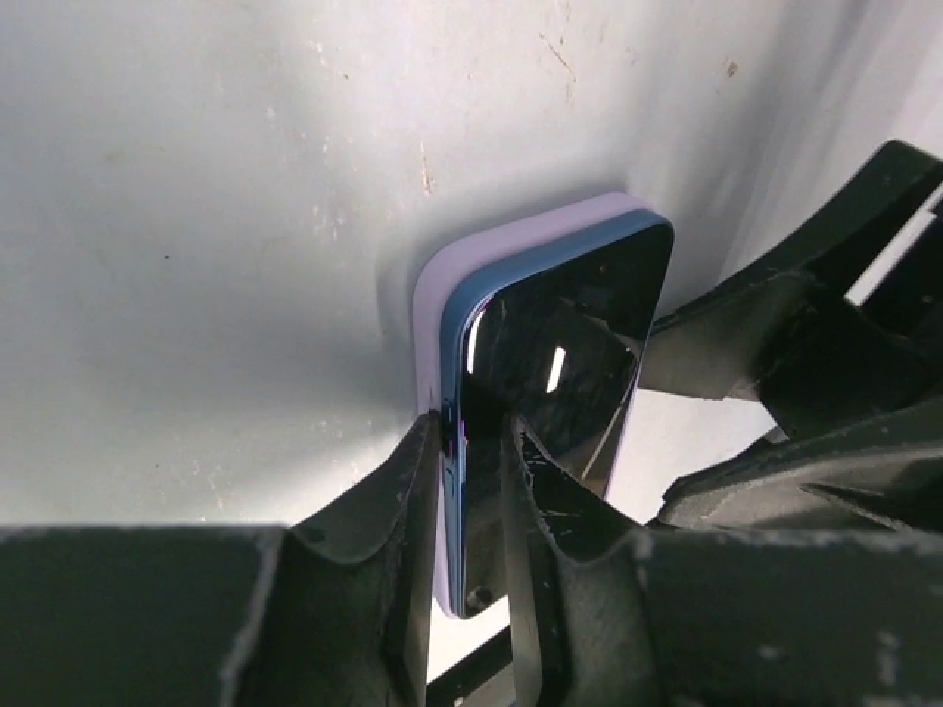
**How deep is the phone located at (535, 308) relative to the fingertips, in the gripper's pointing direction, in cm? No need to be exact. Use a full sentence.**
Depth-wise, along the approach, the phone located at (535, 308) lies in front of the fingers by 1 cm.

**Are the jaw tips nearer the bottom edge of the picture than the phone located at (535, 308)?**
Yes.

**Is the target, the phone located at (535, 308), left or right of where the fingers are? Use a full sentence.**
To bring the tool in line with the phone located at (535, 308), nudge it right.

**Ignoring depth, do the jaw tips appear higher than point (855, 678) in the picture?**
Yes.

